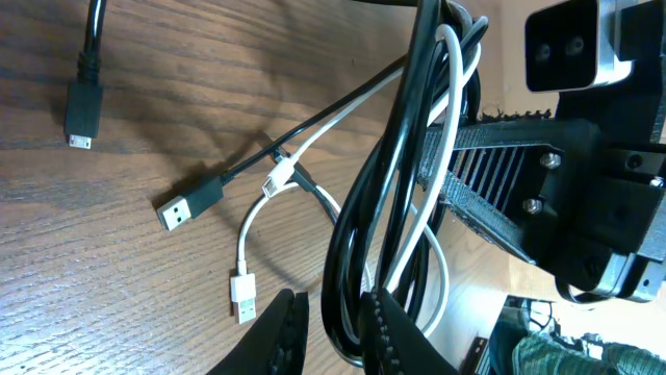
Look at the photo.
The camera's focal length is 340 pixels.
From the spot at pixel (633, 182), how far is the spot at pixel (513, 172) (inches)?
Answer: Approximately 1.7 in
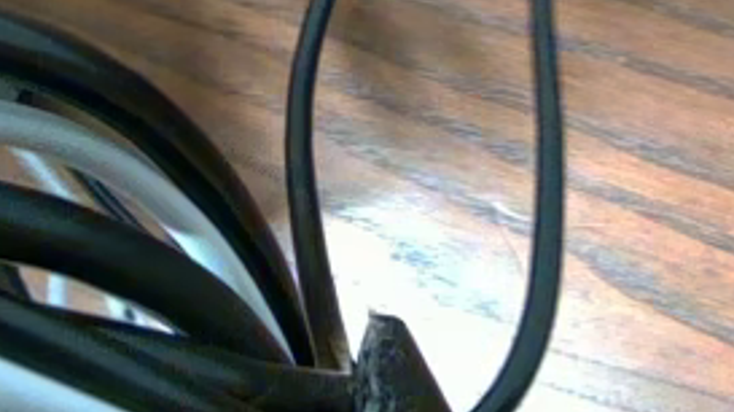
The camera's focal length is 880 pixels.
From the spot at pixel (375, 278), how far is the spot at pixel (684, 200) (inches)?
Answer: Approximately 2.7 in
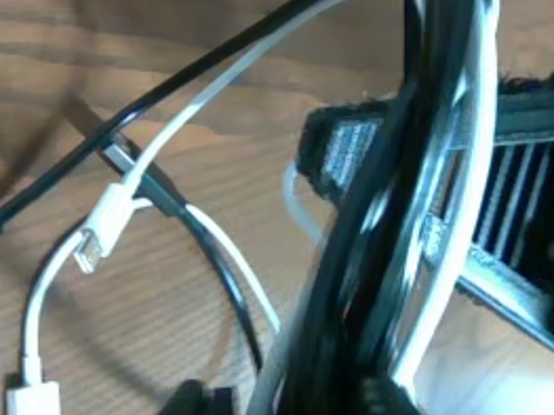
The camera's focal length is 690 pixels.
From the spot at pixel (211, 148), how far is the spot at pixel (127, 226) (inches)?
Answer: Approximately 2.1 in
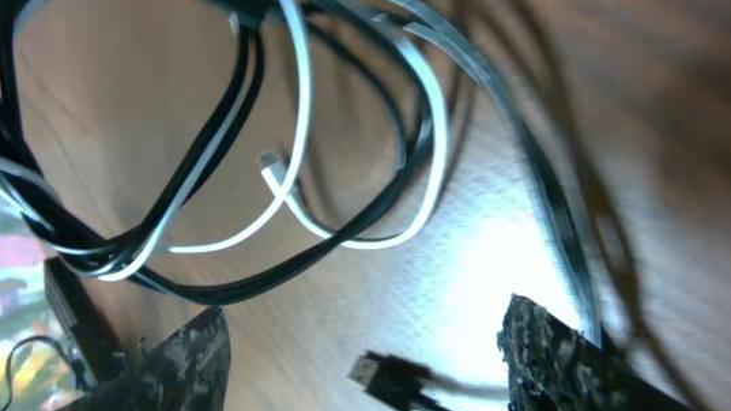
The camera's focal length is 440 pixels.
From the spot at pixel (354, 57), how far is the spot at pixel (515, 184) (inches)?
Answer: Approximately 3.0 in
